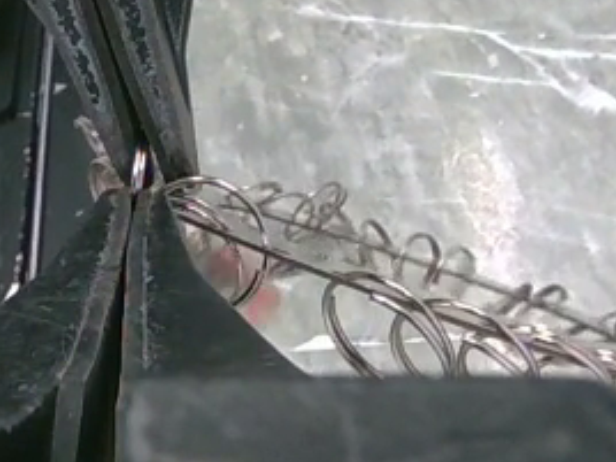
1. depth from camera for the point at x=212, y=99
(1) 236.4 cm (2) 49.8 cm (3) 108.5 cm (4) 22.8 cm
(2) 49.8 cm
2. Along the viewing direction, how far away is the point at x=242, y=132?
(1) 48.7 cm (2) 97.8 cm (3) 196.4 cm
(1) 48.7 cm
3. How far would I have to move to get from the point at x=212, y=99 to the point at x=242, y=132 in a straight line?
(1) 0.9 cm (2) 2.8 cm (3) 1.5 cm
(2) 2.8 cm
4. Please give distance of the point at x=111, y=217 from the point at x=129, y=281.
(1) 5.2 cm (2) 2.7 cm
(2) 2.7 cm
